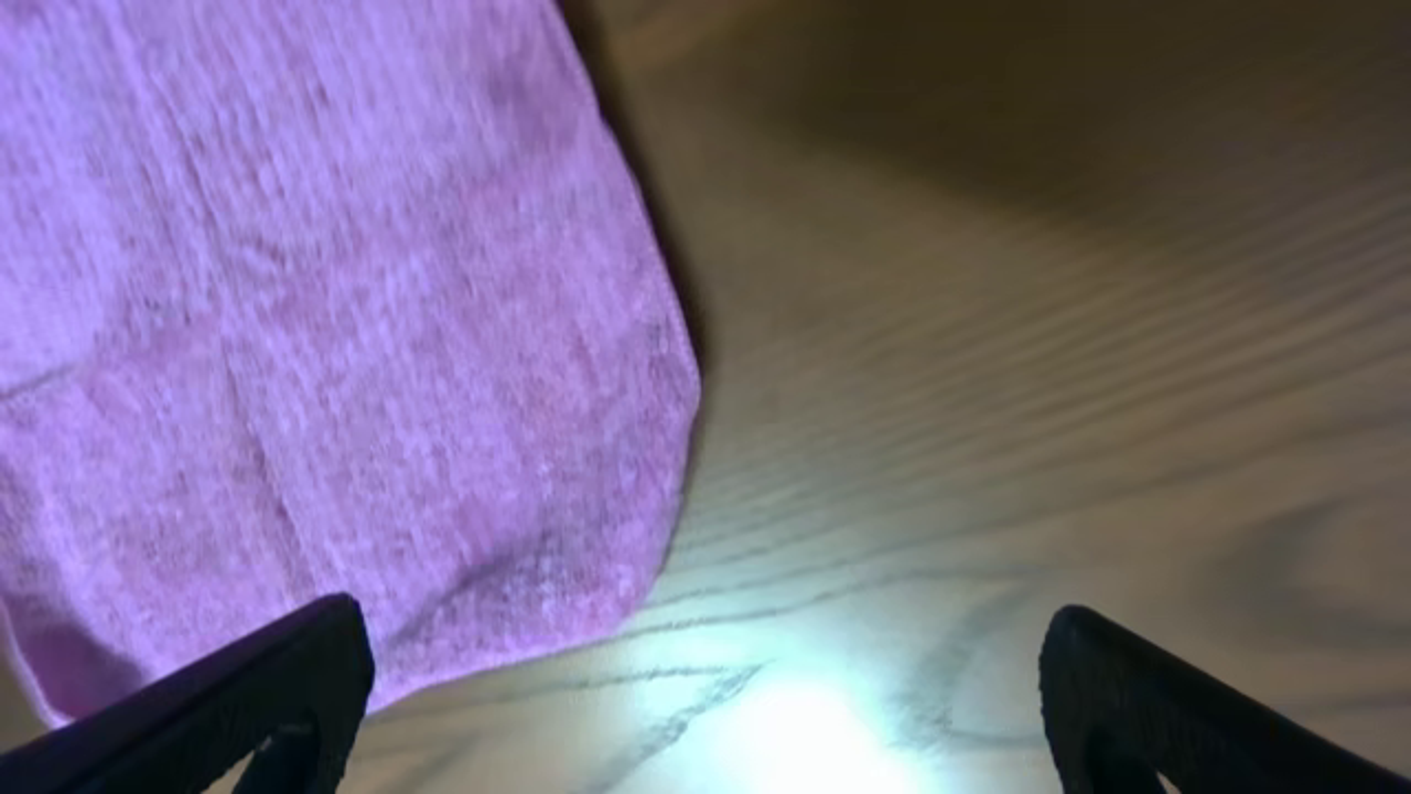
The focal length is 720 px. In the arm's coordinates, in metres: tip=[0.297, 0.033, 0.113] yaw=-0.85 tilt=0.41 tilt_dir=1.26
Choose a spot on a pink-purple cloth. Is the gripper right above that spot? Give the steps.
Pink-purple cloth: at (349, 387)
Spot straight below the gripper: (790, 478)
Offset right in the picture ≈ -0.152 m
Offset up in the picture ≈ 0.023 m
Picture right, in the arm's axes = (cos(yaw), sin(yaw)) = (cos(-0.85), sin(-0.85)) = (0.660, -0.751)
Picture up, in the arm's axes = (-sin(yaw), cos(yaw)) = (0.751, 0.660)
Move = offset right × picture right + offset up × picture up = -0.152 × (0.660, -0.751) + 0.023 × (0.751, 0.660) = (-0.083, 0.129) m
Goal = tip + move = (0.297, 0.033) + (-0.083, 0.129) = (0.214, 0.162) m
Distance to move = √((-0.083)² + 0.129²) = 0.153 m
Lined up (within 0.02 m)? 0.153 ≥ 0.02, so no
